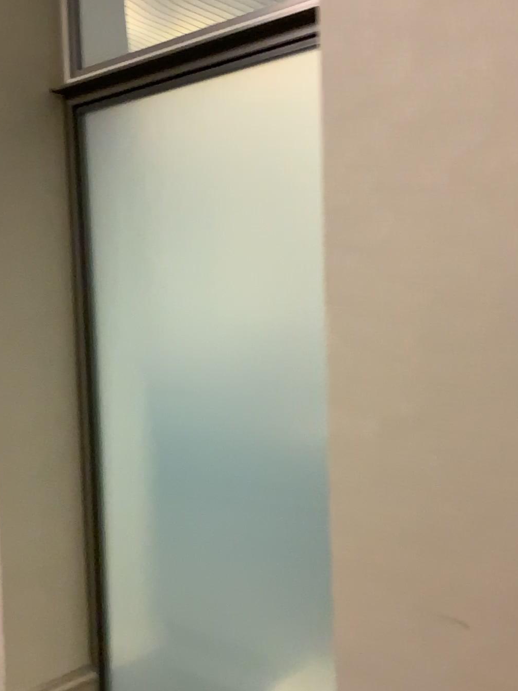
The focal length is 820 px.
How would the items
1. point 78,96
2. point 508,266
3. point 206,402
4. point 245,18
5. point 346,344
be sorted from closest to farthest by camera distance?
1. point 508,266
2. point 346,344
3. point 245,18
4. point 206,402
5. point 78,96

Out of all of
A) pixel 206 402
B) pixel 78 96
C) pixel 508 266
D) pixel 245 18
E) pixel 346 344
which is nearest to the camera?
pixel 508 266

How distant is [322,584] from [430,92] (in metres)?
1.26

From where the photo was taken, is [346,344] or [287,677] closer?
[346,344]

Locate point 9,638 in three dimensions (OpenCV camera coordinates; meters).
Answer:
(-0.78, 0.91, 2.52)

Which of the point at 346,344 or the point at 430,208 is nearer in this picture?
the point at 430,208

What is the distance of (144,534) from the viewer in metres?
2.55

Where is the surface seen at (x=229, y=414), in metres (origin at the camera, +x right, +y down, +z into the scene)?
(-0.08, 0.20, 2.34)

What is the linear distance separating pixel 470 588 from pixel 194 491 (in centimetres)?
108

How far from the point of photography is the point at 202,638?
2.45 meters

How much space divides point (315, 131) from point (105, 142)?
824 mm

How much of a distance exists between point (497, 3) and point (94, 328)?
169 cm

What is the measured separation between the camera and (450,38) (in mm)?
1485

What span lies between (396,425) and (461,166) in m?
0.50

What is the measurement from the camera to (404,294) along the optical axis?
1577 millimetres

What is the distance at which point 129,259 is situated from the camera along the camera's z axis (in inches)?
101

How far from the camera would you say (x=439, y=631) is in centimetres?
157

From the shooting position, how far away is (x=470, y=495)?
152 cm

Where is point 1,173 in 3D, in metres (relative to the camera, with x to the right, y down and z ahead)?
(-0.80, -0.53, 2.52)

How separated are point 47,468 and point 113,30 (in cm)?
140

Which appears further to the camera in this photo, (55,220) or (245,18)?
(55,220)

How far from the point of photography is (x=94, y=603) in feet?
9.17

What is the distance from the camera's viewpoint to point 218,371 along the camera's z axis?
2356 millimetres
